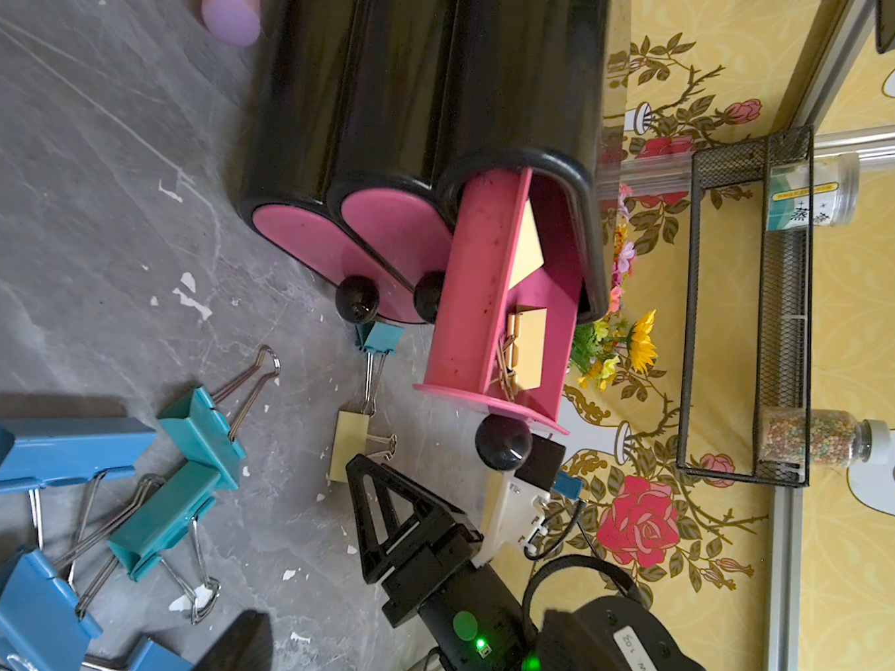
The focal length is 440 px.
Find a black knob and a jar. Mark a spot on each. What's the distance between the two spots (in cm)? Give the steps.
Black knob: pixel (504, 437), depth ~ 25.7 cm
Jar: pixel (848, 439), depth ~ 49.9 cm
Offset in the image plane ~ 44.8 cm
Depth offset = 49.9 - 25.7 = 24.2 cm
Total distance = sqrt(offset in the image plane**2 + depth offset**2) = sqrt(44.8**2 + 24.2**2) = 50.9 cm
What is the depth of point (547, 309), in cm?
31.6
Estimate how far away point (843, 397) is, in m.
0.603
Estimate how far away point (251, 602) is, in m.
0.280
